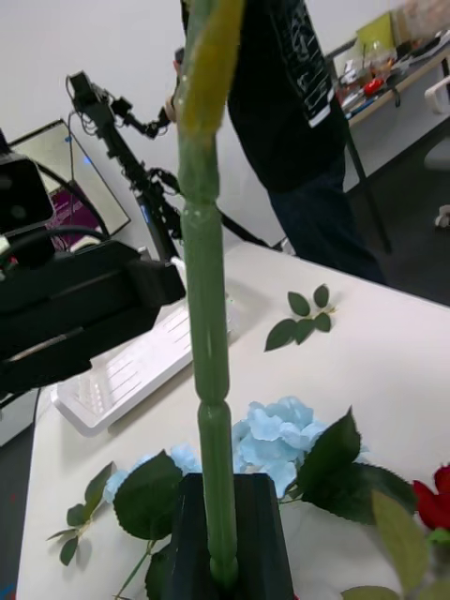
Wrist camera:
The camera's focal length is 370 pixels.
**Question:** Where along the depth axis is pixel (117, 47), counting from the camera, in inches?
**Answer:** Roughly 73.9 in from the viewpoint.

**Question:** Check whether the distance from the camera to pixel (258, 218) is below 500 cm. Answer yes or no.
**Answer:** Yes

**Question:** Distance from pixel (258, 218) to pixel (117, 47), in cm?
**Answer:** They're about 123.4 cm apart.

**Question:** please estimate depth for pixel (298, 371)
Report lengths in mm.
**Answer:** It's about 574 mm away.

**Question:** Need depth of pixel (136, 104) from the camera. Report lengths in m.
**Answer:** It's 1.994 m away.

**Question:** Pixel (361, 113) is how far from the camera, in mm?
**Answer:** It's roughly 1654 mm from the lens.

